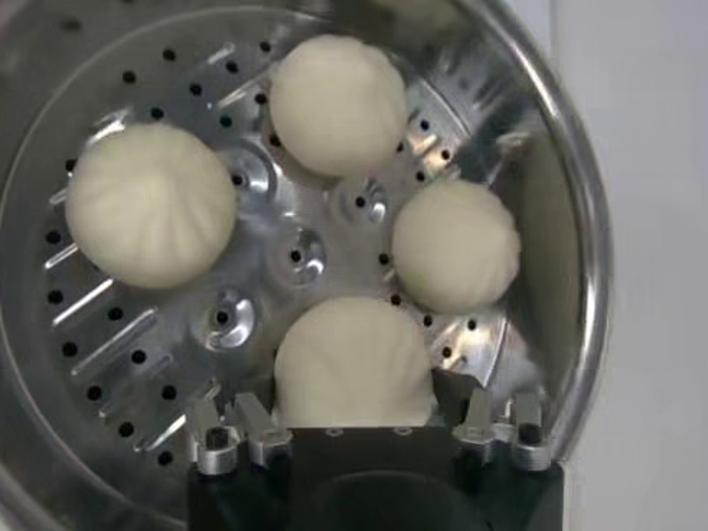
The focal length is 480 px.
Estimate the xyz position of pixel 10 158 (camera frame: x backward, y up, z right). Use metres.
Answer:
(-0.204, 0.048, -0.153)

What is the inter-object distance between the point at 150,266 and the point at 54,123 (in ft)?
0.295

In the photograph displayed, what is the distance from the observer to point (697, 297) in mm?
441

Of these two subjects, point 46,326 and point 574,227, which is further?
point 574,227

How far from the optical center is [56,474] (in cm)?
17.4

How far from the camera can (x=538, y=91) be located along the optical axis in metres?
0.264

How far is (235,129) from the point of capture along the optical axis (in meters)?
0.256

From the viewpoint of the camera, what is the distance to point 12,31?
17.0cm

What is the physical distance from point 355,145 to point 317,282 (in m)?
0.073

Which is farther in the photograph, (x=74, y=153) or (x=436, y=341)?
(x=436, y=341)

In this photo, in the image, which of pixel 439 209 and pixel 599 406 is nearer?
pixel 439 209

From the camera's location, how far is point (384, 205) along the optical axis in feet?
0.899

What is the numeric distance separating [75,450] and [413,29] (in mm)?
276

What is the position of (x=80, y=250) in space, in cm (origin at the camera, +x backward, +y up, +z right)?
(-21.8, 0.7, -12.9)

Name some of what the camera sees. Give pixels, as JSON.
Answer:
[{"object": "smooth cream-white baozi", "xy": [352, 367]}]

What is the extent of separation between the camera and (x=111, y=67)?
0.234 meters

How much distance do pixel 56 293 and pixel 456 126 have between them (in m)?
0.240

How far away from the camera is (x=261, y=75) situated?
267 millimetres
